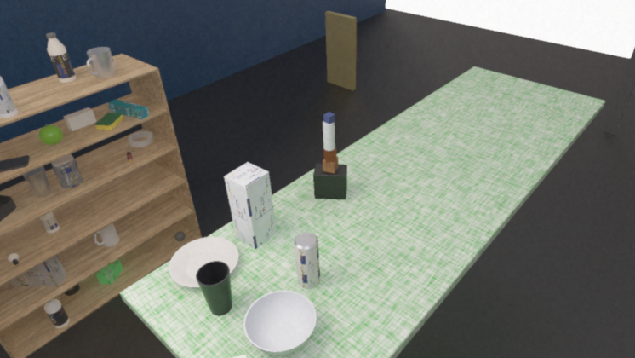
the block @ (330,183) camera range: 1268 mm
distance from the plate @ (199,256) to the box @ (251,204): 202 mm
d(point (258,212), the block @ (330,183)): 253 mm
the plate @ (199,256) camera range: 1139 mm
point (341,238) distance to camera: 1171 mm
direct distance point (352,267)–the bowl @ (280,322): 224 mm
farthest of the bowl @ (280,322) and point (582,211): Point (582,211)
